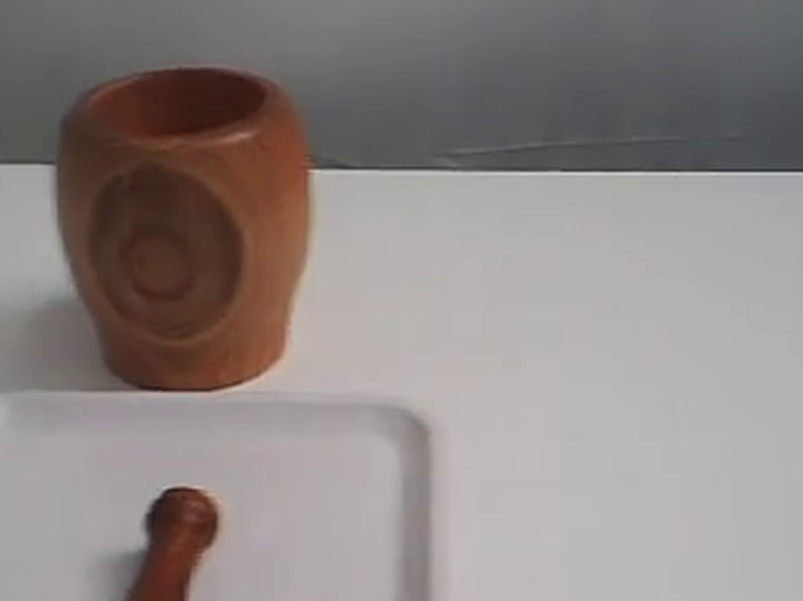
Question: Tell me the actual length of the mortar at (185, 223).
Options: 8.2 cm | 26.2 cm | 46.7 cm | 14.7 cm
Answer: 14.7 cm

Question: Does the mortar at (185, 223) surpass 6 cm in width?
Options: No | Yes
Answer: Yes

